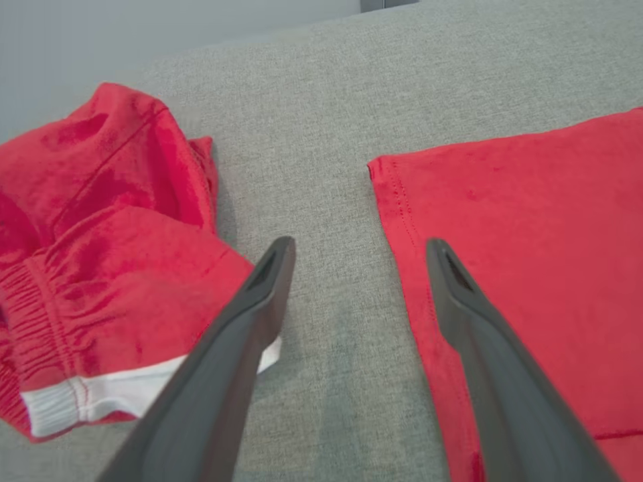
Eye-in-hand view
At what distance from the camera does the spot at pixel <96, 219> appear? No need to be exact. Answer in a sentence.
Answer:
From the lens, the spot at pixel <96, 219> is about 16 cm away.
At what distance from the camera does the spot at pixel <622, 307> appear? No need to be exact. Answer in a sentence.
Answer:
From the lens, the spot at pixel <622, 307> is about 15 cm away.
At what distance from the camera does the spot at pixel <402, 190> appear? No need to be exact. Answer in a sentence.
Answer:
From the lens, the spot at pixel <402, 190> is about 19 cm away.
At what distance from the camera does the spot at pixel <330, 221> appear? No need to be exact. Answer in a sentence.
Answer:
From the lens, the spot at pixel <330, 221> is about 20 cm away.
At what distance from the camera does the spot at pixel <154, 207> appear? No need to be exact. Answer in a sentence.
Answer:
From the lens, the spot at pixel <154, 207> is about 17 cm away.
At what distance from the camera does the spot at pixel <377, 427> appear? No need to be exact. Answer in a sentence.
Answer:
From the lens, the spot at pixel <377, 427> is about 16 cm away.
